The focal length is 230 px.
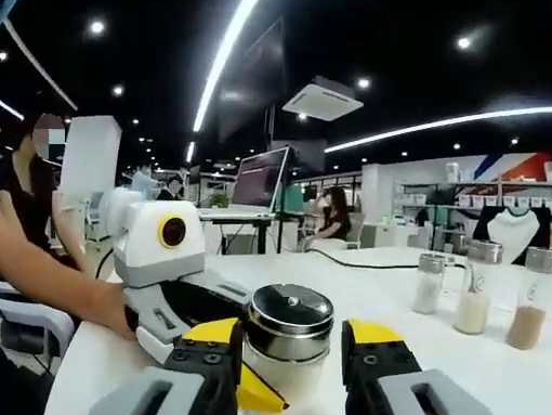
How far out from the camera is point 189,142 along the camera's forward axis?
218.22 inches

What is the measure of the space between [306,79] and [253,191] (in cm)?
288.0

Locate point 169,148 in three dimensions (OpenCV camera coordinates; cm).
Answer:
(-296.9, -163.7, 572.6)

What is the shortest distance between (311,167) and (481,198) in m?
4.096

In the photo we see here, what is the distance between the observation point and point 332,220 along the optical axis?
2.427 m

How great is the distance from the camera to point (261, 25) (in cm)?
191.1

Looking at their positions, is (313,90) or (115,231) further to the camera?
(313,90)

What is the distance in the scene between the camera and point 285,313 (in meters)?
0.101

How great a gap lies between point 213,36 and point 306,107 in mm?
1820

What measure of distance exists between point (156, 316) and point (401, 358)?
13.6 cm

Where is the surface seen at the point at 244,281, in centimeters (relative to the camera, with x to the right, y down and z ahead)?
(-6.4, 14.3, 42.8)

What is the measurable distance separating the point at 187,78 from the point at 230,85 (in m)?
2.684

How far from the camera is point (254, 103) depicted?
77.5 centimetres

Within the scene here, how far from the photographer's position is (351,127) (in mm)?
4483

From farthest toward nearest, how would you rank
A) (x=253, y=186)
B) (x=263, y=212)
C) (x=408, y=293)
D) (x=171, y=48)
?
(x=171, y=48) > (x=253, y=186) > (x=263, y=212) > (x=408, y=293)

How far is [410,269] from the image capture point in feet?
1.819

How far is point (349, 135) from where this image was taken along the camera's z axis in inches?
190.65

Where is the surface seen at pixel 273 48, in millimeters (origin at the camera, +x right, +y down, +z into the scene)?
(-20, -563, 666)

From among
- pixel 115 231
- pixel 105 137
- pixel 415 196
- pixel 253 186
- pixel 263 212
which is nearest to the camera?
pixel 115 231

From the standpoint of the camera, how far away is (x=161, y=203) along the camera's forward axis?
0.157 m

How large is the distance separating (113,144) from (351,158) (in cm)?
583.7

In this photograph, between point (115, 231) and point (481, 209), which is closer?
point (115, 231)
